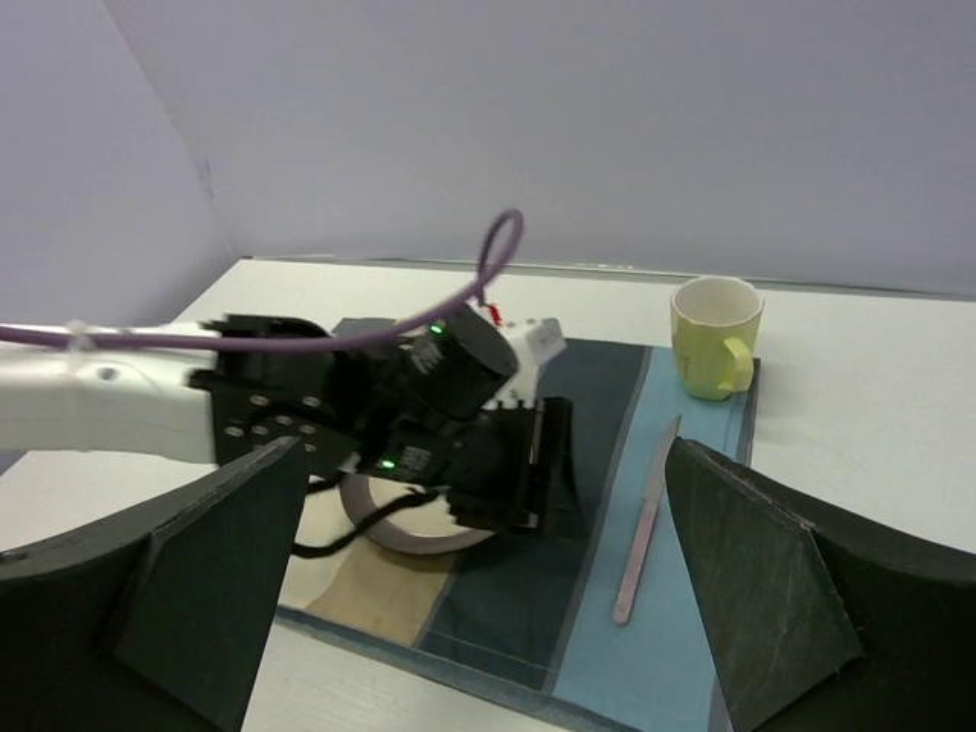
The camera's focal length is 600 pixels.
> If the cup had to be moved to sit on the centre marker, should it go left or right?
left
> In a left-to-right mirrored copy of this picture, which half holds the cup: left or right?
left
